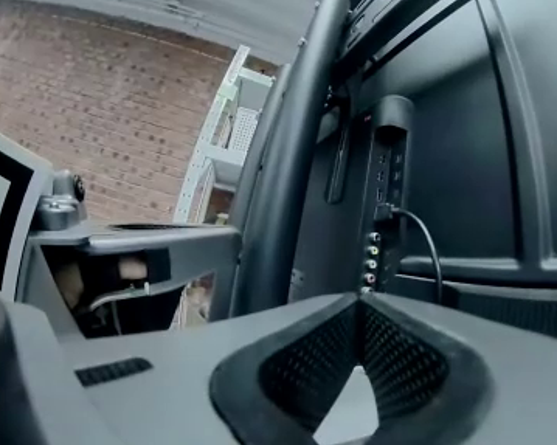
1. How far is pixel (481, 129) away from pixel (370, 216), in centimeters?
14.0 centimeters
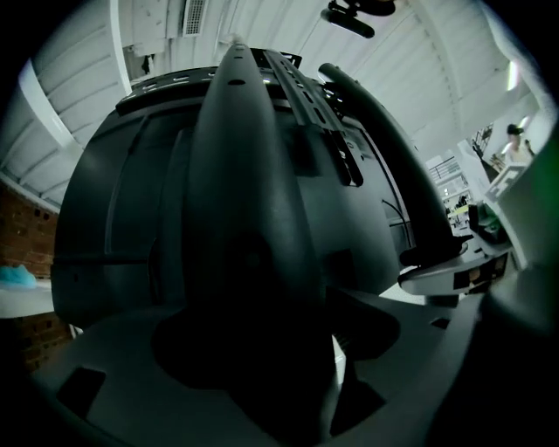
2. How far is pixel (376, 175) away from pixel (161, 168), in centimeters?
43.3 centimeters
